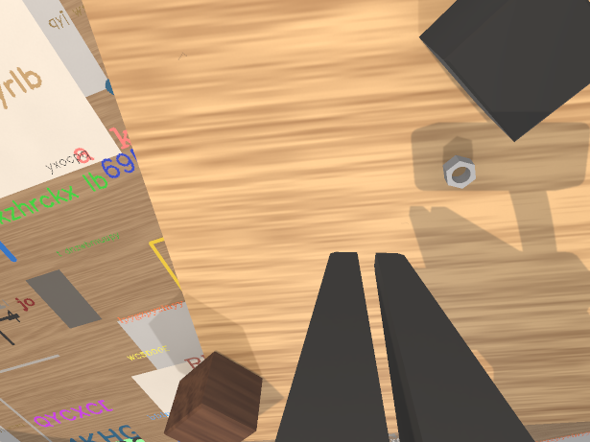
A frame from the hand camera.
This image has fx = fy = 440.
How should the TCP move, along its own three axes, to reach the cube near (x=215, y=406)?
Head 6.8 cm left, 16.0 cm down and 7.5 cm forward.

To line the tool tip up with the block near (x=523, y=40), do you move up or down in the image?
Nudge it up.

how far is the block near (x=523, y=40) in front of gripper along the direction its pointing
About 6.5 cm along the axis.

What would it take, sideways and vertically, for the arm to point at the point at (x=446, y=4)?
Move the gripper 3.9 cm right and 4.3 cm up.

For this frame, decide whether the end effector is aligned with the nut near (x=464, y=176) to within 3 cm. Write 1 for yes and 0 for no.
0

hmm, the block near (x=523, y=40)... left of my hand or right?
Right, I think.

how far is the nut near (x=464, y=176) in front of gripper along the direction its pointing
Close to 10.5 cm.

